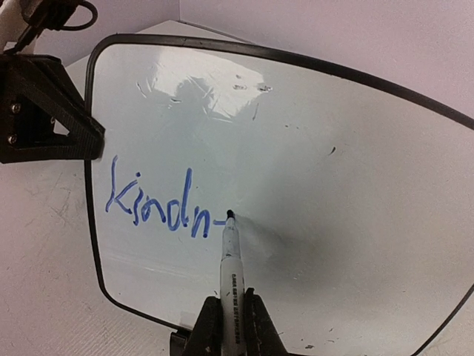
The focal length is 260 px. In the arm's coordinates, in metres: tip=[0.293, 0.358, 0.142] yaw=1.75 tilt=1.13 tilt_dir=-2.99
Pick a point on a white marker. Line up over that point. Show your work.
White marker: pixel (231, 262)
Where the gripper would land: (237, 307)
Offset right in the picture: about -0.003 m
Offset up in the picture: about 0.019 m
Picture right, in the arm's axes = (cos(yaw), sin(yaw)) = (cos(1.75), sin(1.75)) = (-0.178, 0.984)
Picture up, in the arm's axes = (-sin(yaw), cos(yaw)) = (-0.984, -0.178)
Move = offset right * picture right + offset up * picture up = -0.003 * (-0.178, 0.984) + 0.019 * (-0.984, -0.178) = (-0.018, -0.006) m
New position = tip + move = (0.293, 0.358) + (-0.018, -0.006) = (0.275, 0.352) m
Distance to move = sqrt((-0.018)^2 + (-0.006)^2) = 0.019 m
Lined up before moving (within 0.02 m)? 0.019 < 0.02, so yes
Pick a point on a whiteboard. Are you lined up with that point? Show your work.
Whiteboard: pixel (343, 170)
Where the gripper would land: (237, 307)
Offset right in the picture: about 0.051 m
Offset up in the picture: about 0.058 m
Picture right, in the arm's axes = (cos(yaw), sin(yaw)) = (cos(1.75), sin(1.75)) = (-0.178, 0.984)
Picture up, in the arm's axes = (-sin(yaw), cos(yaw)) = (-0.984, -0.178)
Move = offset right * picture right + offset up * picture up = 0.051 * (-0.178, 0.984) + 0.058 * (-0.984, -0.178) = (-0.066, 0.040) m
New position = tip + move = (0.293, 0.358) + (-0.066, 0.040) = (0.227, 0.398) m
Distance to move = sqrt((-0.066)^2 + 0.040^2) = 0.077 m
Lined up (within 0.02 m)? 0.077 >= 0.02, so no
